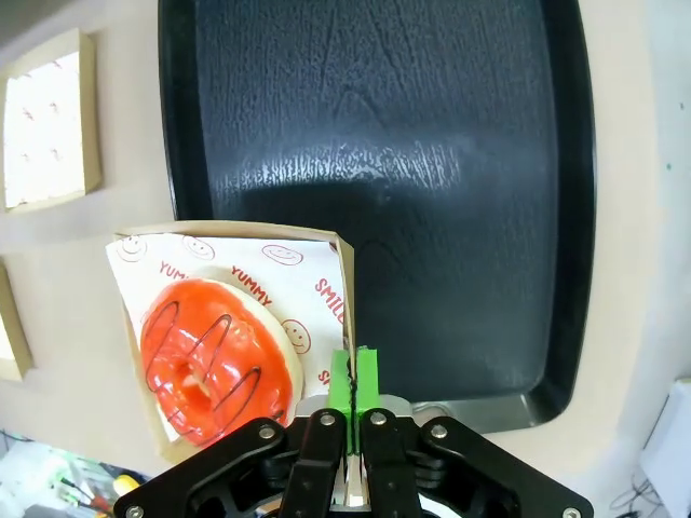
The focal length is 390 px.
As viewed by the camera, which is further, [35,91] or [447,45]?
[35,91]

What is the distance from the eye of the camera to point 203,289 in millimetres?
151

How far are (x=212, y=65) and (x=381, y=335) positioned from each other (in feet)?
0.77

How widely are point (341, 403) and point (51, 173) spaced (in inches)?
13.51

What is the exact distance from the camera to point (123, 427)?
0.36m

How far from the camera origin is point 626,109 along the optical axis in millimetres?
225

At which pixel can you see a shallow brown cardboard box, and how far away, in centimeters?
(215, 231), 15.5 centimeters

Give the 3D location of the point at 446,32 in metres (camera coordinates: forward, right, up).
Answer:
(0.225, 0.067, 0.157)

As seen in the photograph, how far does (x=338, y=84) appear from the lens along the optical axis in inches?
9.52

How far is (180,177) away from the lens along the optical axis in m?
0.25

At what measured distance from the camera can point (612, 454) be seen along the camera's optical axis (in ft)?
1.03

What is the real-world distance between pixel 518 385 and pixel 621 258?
0.13 metres

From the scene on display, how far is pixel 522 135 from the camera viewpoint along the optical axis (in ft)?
0.79

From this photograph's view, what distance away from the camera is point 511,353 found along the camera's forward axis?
28.6 cm

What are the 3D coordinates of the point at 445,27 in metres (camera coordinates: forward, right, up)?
(0.224, 0.066, 0.161)

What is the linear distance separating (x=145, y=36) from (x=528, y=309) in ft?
1.21

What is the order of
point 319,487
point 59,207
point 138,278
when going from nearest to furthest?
1. point 319,487
2. point 138,278
3. point 59,207

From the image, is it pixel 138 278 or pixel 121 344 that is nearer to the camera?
pixel 138 278
